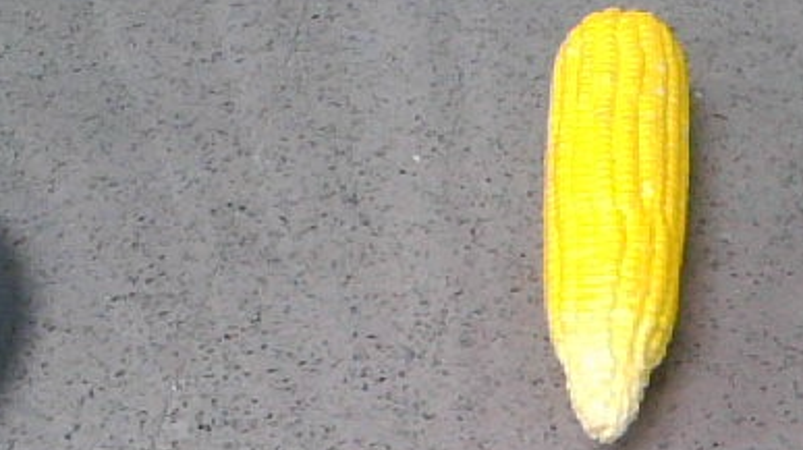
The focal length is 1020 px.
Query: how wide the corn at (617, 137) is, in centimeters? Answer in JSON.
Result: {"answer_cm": 4.5}
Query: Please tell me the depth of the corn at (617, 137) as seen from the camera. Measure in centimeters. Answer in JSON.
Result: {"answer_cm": 33.9}
